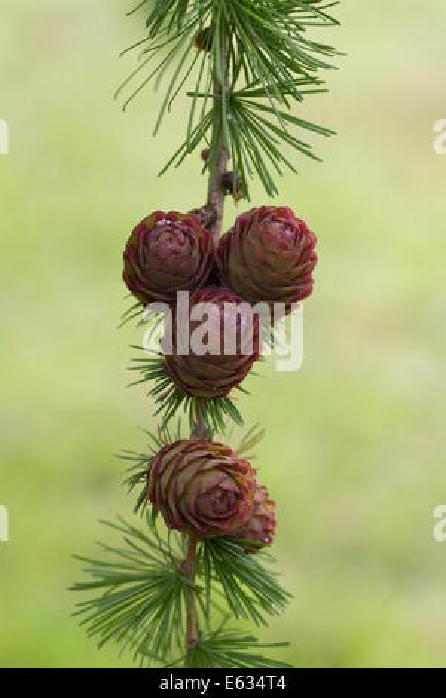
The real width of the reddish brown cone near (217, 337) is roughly 1 inch.
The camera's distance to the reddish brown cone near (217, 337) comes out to 13 inches.
